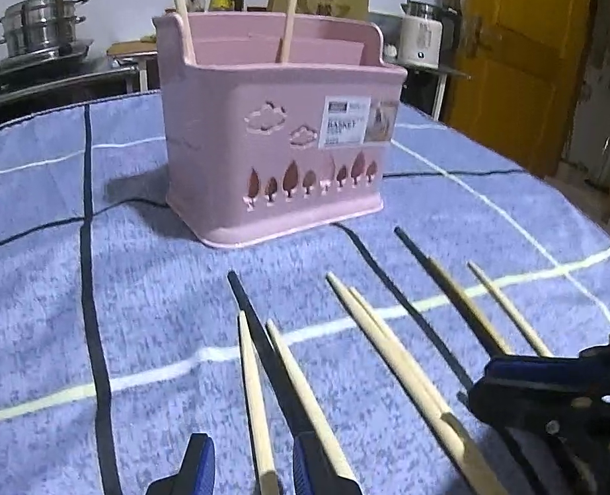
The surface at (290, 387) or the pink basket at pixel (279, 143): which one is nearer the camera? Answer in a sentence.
Measured from the camera, the closer of the surface at (290, 387) and the pink basket at pixel (279, 143) is the surface at (290, 387).
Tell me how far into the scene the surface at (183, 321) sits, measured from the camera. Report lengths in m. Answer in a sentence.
The surface at (183, 321) has a depth from the camera of 0.186 meters.
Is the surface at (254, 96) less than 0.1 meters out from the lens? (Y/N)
N
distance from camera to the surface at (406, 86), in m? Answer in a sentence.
The z-distance from the camera to the surface at (406, 86) is 1.665 meters.
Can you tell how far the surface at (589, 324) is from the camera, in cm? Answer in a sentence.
Seen from the camera, the surface at (589, 324) lies at a depth of 23.2 centimeters.
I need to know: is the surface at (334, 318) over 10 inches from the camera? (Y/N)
N
